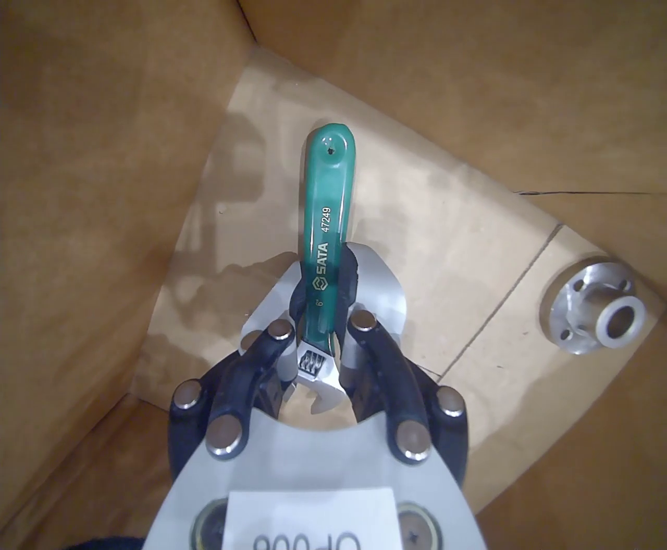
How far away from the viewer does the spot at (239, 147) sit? 5.3 inches.
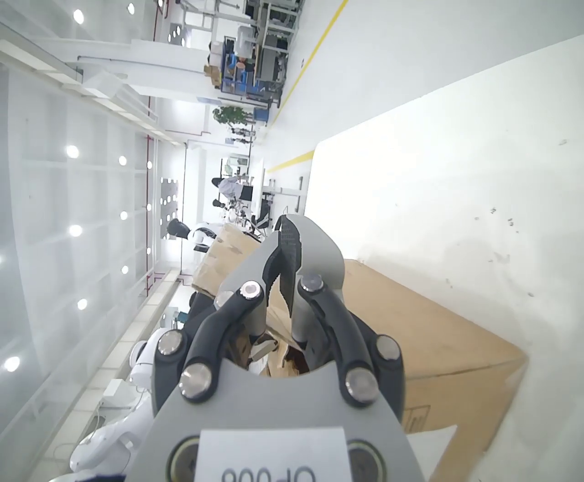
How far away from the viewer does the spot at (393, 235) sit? 13.2 inches.
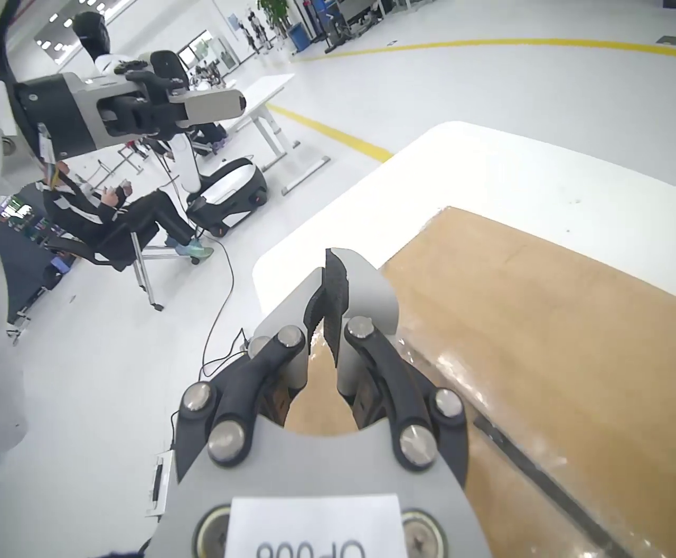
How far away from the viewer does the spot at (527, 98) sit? 54.7 inches.
